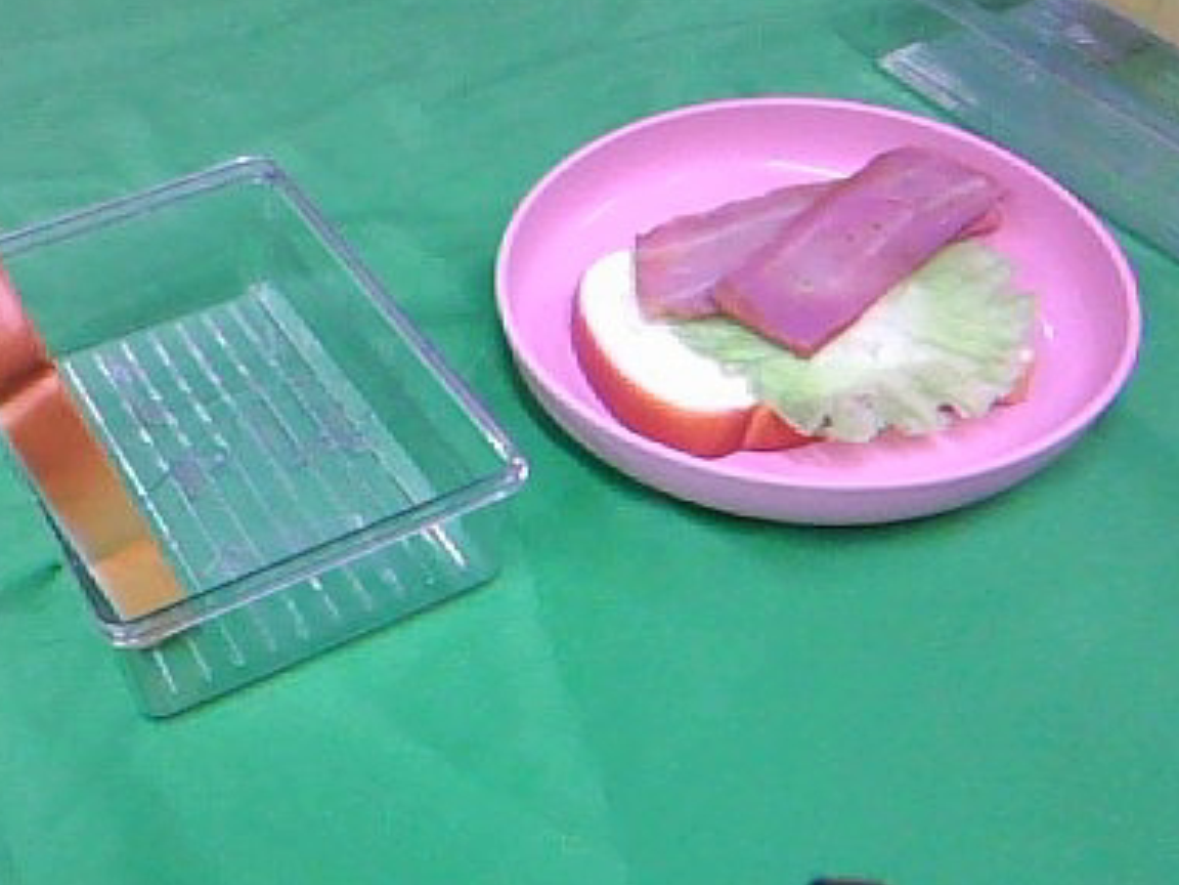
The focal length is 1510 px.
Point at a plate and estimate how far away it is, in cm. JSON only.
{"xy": [710, 155], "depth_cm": 58.3}
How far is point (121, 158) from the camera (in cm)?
64.3
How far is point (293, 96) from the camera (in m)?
0.67
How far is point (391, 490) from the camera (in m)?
0.50
